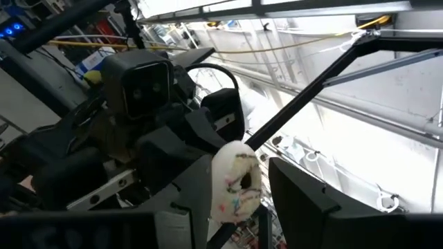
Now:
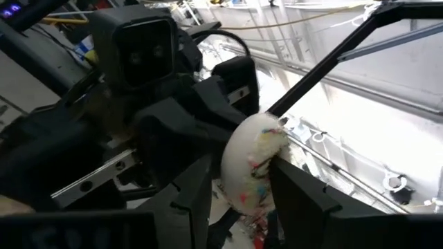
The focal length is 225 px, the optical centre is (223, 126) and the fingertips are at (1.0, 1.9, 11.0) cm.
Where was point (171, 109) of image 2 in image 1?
[165, 136]
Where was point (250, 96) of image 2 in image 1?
[235, 122]
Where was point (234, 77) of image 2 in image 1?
[220, 107]
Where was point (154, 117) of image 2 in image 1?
[151, 142]
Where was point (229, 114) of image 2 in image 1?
[213, 140]
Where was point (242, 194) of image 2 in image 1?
[221, 205]
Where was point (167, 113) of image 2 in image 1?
[162, 139]
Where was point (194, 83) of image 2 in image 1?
[186, 112]
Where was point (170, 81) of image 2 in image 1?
[165, 111]
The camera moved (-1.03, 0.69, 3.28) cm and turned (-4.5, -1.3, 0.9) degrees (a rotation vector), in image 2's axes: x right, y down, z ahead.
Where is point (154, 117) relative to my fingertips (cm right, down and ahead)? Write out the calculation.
Same point in image 1: (151, 142)
Lens distortion: small
With the camera's turn undone = (151, 142) rotated by (4.5, 1.3, -0.9) degrees = (157, 125)
Shift in y = 125 - 117 = 8 px, too small to triangulate
Depth ~ 13.4 cm
Right of the camera = (x - centre x) * depth / focal length = (154 - 223) * 13.4 / 225 = -4.1 cm
Down from the camera = (y - centre y) * depth / focal length = (117 - 126) * 13.4 / 225 = -0.5 cm
Offset = (right, down, depth) - fingertips = (-4.1, -0.5, 13.4) - (1.0, 1.9, 11.0) = (-5.1, -2.4, 2.4) cm
Would the fingertips close on that exact spot? no
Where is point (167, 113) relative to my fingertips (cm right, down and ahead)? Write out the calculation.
Same point in image 1: (162, 139)
Lens distortion: small
With the camera's turn undone = (162, 139) rotated by (4.5, 1.3, -0.9) degrees = (168, 122)
Shift in y = 122 - 113 = 9 px, too small to triangulate
Depth ~ 13.8 cm
Right of the camera = (x - centre x) * depth / focal length = (167 - 223) * 13.8 / 225 = -3.4 cm
Down from the camera = (y - centre y) * depth / focal length = (113 - 126) * 13.8 / 225 = -0.8 cm
Offset = (right, down, depth) - fingertips = (-3.4, -0.8, 13.8) - (1.0, 1.9, 11.0) = (-4.4, -2.7, 2.8) cm
Would the fingertips close on that exact spot? no
